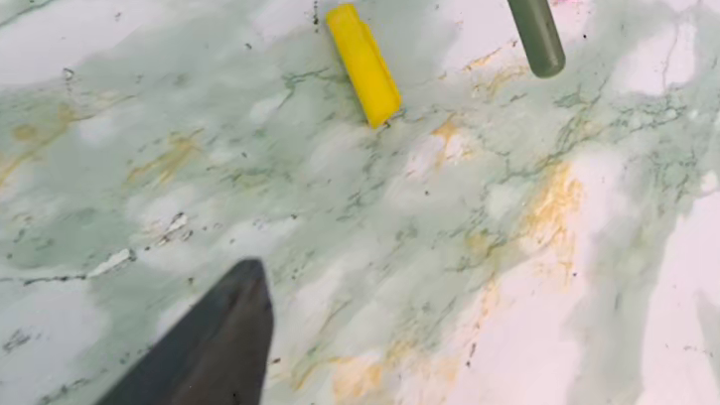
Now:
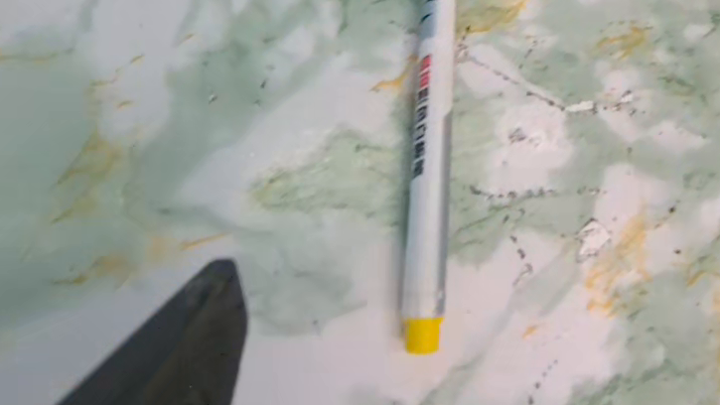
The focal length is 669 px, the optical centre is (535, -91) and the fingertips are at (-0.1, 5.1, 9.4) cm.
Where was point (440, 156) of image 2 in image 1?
out of view
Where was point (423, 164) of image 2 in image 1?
out of view
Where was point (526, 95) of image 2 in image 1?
[24, 286]
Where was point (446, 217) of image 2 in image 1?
out of view
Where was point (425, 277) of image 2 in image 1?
out of view
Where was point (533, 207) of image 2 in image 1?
out of view
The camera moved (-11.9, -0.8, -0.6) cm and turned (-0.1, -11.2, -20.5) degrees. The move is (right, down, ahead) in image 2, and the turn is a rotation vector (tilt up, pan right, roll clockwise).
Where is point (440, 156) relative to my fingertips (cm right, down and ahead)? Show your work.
Match in image 1: out of view, so can't triangulate
Estimated depth ≈ 18.0 cm
Right of the camera ≈ -2.6 cm
Down from the camera ≈ 6.2 cm
Offset = (right, down, depth) - fingertips = (-2.6, 6.2, 18.0) - (-0.1, 5.1, 9.4) = (-2.5, 1.1, 8.6) cm
Would the fingertips close on that exact spot? no
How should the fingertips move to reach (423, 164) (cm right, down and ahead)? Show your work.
Match in image 1: out of view, so can't triangulate
Estimated depth ≈ 17.8 cm
Right of the camera ≈ -3.0 cm
Down from the camera ≈ 6.4 cm
Offset = (right, down, depth) - fingertips = (-3.0, 6.4, 17.8) - (-0.1, 5.1, 9.4) = (-2.9, 1.3, 8.4) cm
Would the fingertips close on that exact spot? no
